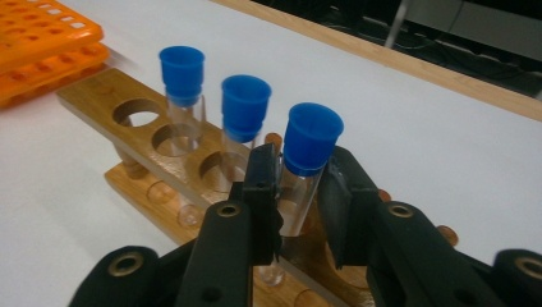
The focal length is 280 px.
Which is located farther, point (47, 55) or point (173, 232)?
point (47, 55)

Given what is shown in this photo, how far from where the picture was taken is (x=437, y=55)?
5.698 feet

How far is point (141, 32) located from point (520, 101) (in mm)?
514

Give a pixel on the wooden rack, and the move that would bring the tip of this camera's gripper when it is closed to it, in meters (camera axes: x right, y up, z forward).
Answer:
(96, 96), offset (-0.099, 0.036, 0.031)

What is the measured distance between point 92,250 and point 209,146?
117 mm

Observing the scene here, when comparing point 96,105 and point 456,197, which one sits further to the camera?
point 456,197

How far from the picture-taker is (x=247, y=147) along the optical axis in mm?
84

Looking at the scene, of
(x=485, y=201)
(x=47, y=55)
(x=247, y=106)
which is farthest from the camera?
(x=47, y=55)

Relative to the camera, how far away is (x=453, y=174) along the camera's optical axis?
0.239m

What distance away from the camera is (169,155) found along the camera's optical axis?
130mm

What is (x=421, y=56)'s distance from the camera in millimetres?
1688

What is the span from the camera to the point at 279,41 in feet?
1.259

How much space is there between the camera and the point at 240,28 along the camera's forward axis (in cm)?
40.4

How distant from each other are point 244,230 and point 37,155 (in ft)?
0.795

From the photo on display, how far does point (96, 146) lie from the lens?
23.3 cm

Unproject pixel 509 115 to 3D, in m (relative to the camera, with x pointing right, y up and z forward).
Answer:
(0.264, 0.041, 0.304)

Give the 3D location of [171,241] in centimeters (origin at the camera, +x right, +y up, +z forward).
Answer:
(-6.5, -5.8, 18.2)

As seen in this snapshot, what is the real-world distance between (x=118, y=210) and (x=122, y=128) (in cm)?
9.1
